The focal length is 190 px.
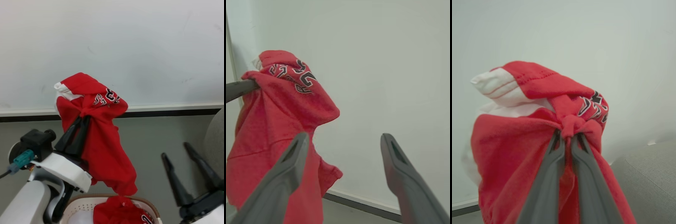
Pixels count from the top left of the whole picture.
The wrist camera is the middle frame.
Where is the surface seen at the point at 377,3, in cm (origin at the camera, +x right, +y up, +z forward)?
(12.3, 33.8, 58.8)

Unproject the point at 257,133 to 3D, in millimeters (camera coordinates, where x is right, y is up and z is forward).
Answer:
(-85, -23, 197)

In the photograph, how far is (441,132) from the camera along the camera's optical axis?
1.851ft

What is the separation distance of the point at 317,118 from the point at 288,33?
69.5 cm

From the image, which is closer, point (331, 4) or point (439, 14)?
point (439, 14)

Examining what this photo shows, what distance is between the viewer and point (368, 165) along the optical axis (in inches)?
29.03

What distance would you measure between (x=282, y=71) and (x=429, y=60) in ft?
1.587

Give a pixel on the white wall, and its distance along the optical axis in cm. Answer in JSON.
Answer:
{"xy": [445, 71], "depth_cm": 52.6}

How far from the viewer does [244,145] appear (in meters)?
0.194

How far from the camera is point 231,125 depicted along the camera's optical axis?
79.3cm

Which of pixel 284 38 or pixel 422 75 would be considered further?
pixel 284 38

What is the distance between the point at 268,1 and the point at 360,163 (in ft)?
2.589

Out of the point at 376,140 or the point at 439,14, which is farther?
the point at 376,140

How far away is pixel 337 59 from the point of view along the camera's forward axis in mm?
709

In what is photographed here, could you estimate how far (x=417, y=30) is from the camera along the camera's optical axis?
1.786 feet

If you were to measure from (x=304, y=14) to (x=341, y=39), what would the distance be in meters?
0.190

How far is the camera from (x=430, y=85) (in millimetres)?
555

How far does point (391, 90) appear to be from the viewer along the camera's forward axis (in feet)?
2.047
